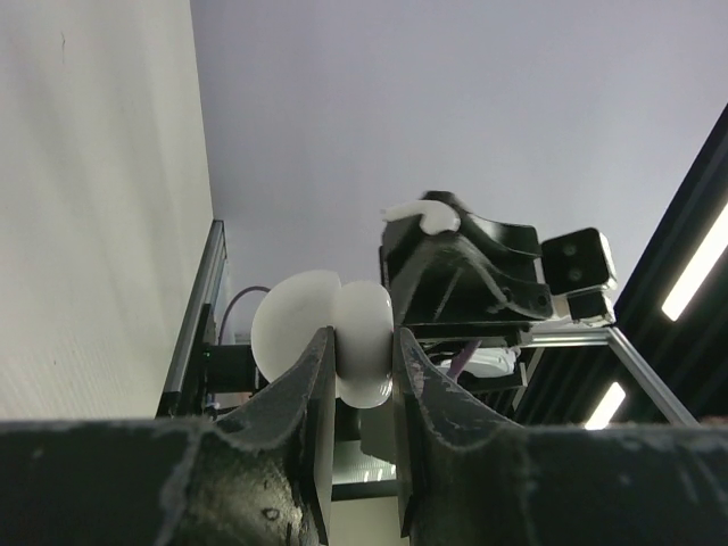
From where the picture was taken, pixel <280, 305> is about 15.3 cm away.
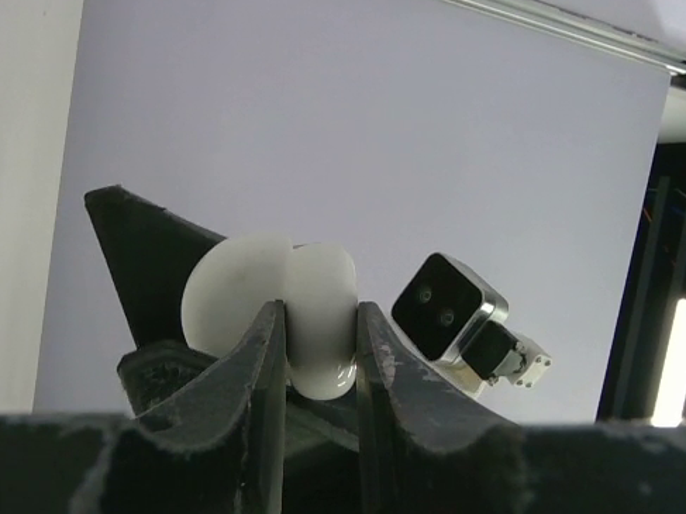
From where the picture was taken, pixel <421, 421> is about 7.6 cm away.
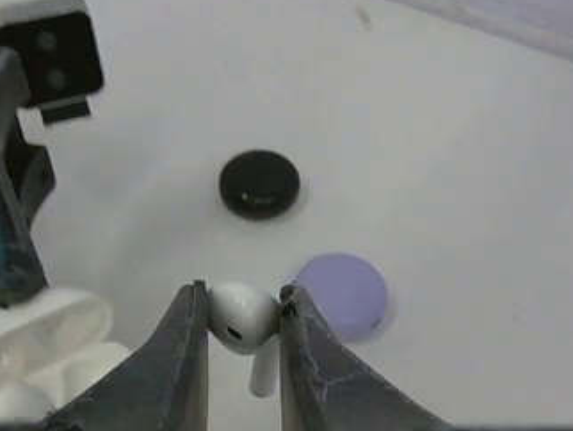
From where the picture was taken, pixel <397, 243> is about 40.4 cm away.
